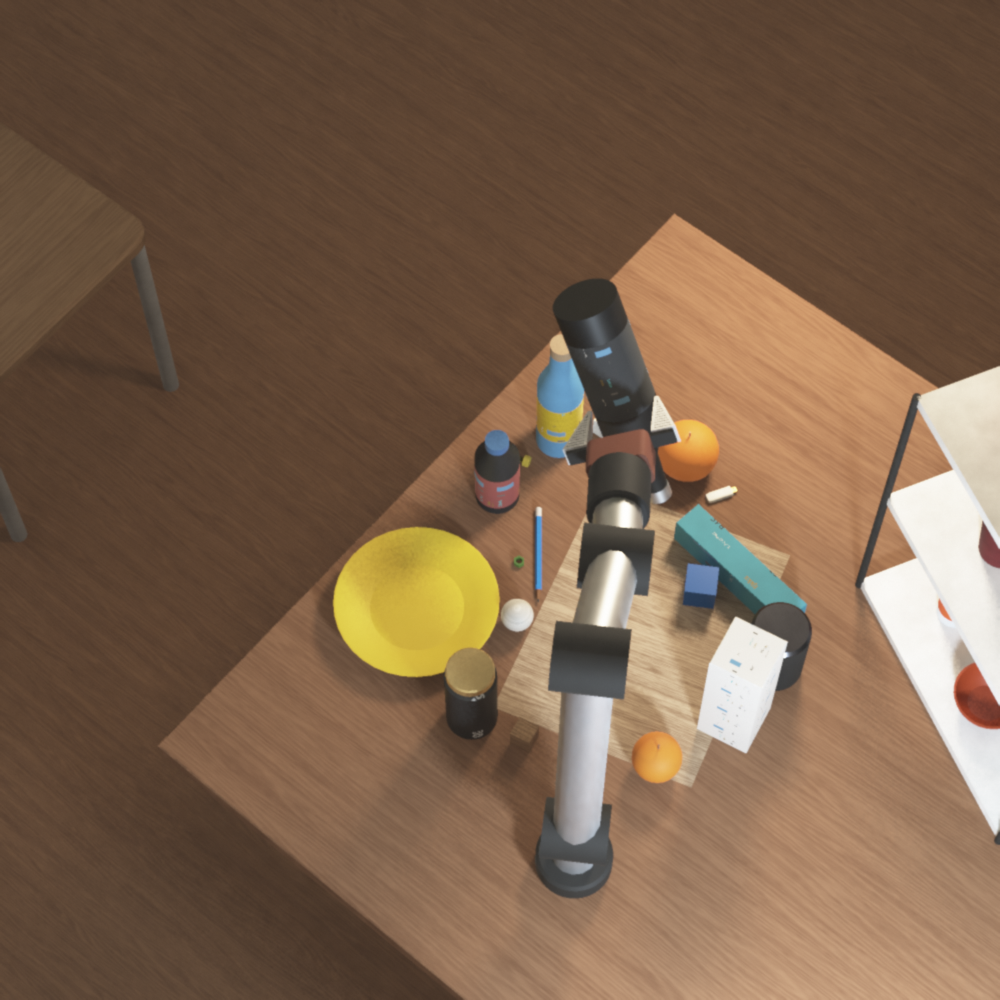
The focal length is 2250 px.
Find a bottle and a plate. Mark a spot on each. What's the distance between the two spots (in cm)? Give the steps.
Bottle: pixel (609, 363), depth ≈ 252.6 cm
Plate: pixel (415, 600), depth ≈ 285.6 cm
Difference in the image plane ≈ 36.4 cm
Depth difference = 285.6 − 252.6 = 33.0 cm
Distance = √(difference in the image plane² + depth difference²) = √(36.4² + 33.0²) = 49.1 cm
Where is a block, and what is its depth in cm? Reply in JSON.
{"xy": [524, 734], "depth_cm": 273.8}
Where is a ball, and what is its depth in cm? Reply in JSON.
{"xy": [517, 615], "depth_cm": 280.7}
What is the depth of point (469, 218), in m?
4.119
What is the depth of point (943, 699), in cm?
277.8
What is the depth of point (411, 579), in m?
2.870
